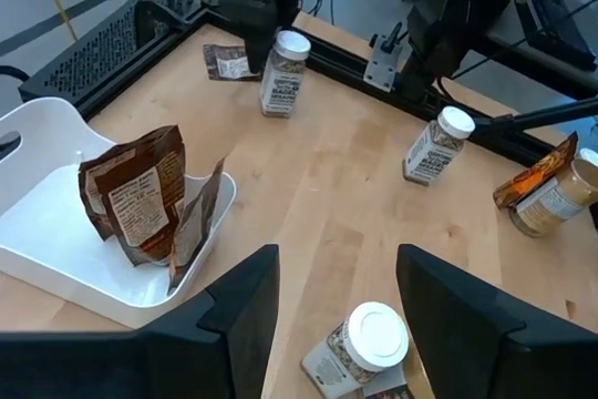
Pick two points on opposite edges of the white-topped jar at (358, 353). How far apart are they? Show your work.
Actual span: about 4.1 cm
Edge pixels: (335, 329), (377, 373)
Span in the image = sqrt((377 - 335)^2 + (373 - 329)^2) = 61 px
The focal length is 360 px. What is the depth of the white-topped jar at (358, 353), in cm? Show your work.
Depth = focal length * actual span / span in the image = 360 * 4.1 / 61 = 24.2 cm
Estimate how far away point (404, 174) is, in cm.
50.7
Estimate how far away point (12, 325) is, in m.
0.28
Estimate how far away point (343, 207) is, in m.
0.45
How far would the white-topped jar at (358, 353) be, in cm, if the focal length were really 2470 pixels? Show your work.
Depth = focal length * actual span / span in the image = 2470 * 4.1 / 61 = 166.0 cm
